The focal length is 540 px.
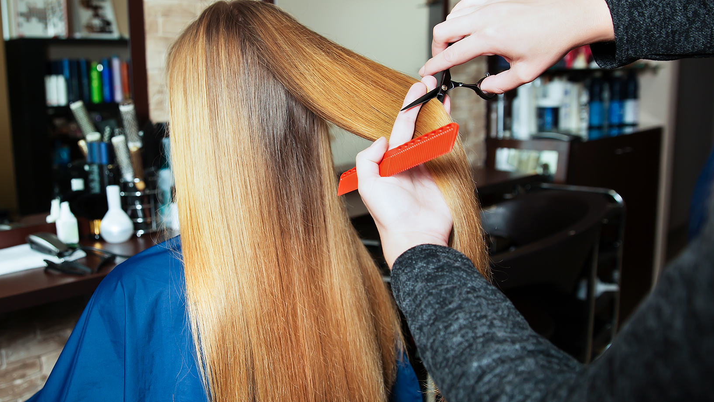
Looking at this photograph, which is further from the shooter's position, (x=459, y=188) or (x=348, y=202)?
(x=348, y=202)

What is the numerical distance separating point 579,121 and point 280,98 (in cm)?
287

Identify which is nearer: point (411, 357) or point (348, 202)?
point (411, 357)

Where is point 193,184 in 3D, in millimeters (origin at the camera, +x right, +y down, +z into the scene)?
(-258, -26, 854)

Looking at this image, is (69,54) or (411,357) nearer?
(411,357)

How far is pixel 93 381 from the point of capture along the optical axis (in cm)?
86

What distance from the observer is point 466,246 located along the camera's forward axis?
824 mm

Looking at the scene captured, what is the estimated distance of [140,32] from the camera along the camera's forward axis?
1853 mm

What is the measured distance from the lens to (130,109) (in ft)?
5.62

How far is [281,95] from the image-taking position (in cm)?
86

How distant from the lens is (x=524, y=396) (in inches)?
16.3

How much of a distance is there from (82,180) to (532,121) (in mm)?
2320

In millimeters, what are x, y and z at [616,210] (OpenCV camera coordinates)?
(1055, 39, 2172)

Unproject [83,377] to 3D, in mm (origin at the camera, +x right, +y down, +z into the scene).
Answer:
(-430, 277, 856)

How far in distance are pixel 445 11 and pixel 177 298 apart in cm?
236

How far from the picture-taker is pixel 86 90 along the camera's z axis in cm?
179

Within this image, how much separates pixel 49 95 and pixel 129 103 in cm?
25

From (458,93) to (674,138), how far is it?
198 cm

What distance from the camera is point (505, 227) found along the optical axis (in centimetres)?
219

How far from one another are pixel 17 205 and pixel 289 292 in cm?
128

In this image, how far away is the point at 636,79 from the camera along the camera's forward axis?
12.1ft

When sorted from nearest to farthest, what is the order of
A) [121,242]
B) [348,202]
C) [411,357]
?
[411,357], [121,242], [348,202]

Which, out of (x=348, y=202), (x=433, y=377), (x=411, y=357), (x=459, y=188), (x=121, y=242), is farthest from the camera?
(x=348, y=202)
